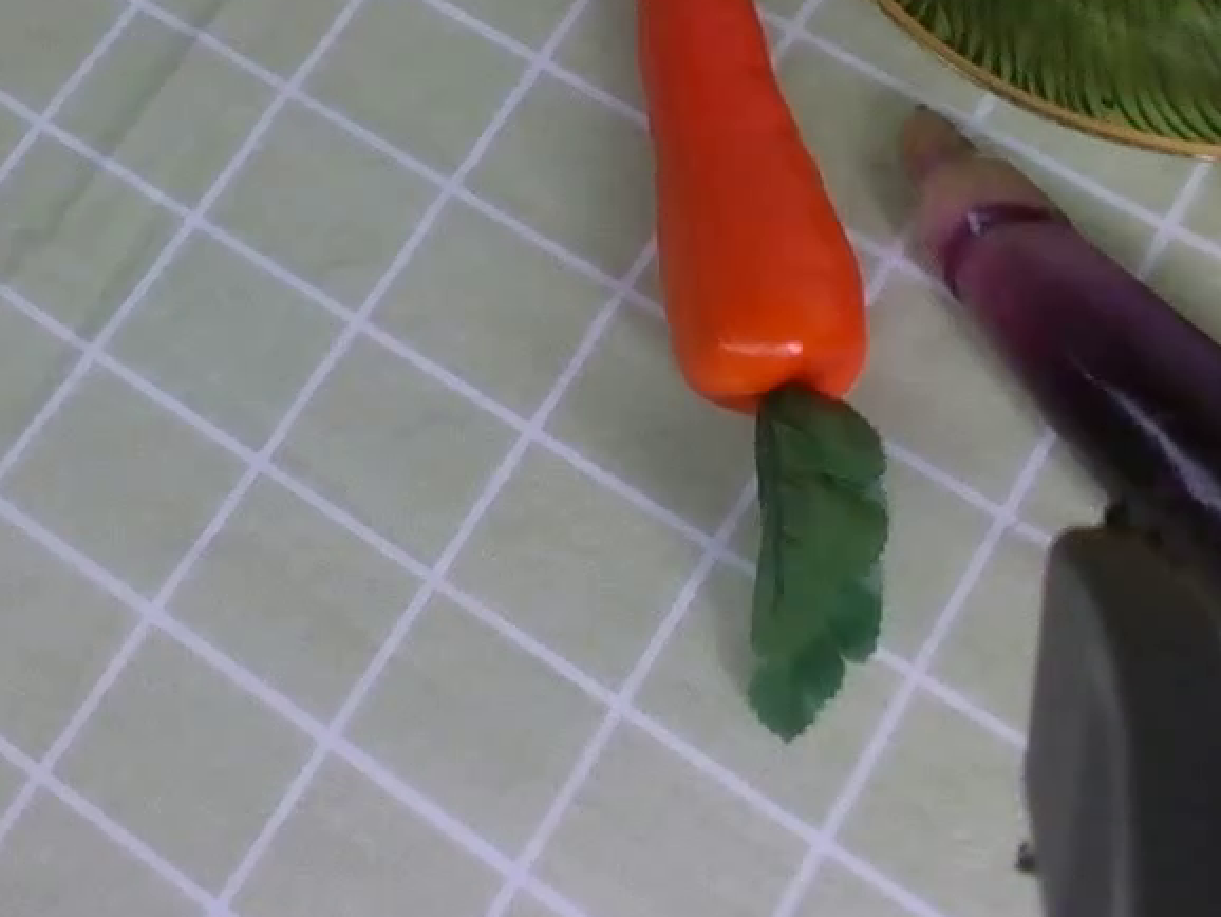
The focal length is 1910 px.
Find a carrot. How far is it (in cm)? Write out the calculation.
Position in the image: (755, 258)
Opposite edges: (663, 301), (856, 265)
Size in pixels = sqrt((856 - 663)^2 + (301 - 265)^2) = 196 px
True size ≈ 4.1 cm
Distance = focal length * true size / size in pixels = 1910 * 4.1 / 196 = 40.0 cm
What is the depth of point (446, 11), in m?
0.47
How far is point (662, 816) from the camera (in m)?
0.40
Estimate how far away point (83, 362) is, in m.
0.45
